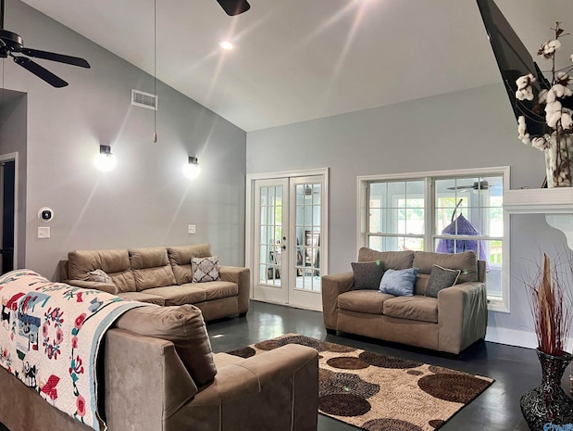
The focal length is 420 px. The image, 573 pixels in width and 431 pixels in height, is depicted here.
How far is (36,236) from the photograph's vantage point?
15.6ft

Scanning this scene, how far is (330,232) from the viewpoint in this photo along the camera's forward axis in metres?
6.08

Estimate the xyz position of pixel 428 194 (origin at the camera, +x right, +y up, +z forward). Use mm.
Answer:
(1741, 262, 5216)

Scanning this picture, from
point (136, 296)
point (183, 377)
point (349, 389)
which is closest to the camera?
point (183, 377)

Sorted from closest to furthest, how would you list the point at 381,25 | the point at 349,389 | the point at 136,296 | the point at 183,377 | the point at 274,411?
the point at 183,377 → the point at 274,411 → the point at 349,389 → the point at 381,25 → the point at 136,296

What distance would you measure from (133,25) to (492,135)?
4.19 meters

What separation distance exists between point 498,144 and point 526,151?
0.29 metres

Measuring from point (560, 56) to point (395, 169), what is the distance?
207 centimetres

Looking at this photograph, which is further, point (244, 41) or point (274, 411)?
point (244, 41)

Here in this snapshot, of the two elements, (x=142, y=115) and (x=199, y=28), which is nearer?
(x=199, y=28)

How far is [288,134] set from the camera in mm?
6590

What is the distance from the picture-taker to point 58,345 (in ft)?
6.40

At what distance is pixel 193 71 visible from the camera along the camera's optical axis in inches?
222

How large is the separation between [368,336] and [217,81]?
3.83m

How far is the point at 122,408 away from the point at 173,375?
0.33 metres

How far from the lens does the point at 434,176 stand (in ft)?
16.9

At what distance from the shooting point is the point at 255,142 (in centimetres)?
705

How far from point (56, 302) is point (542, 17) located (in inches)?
162

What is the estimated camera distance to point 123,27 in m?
4.86

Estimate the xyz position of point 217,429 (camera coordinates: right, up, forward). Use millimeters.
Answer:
(-290, -904, 1794)

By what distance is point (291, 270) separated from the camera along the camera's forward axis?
6558mm

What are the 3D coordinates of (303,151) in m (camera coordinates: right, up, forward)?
(0.25, 0.97, 6.42)
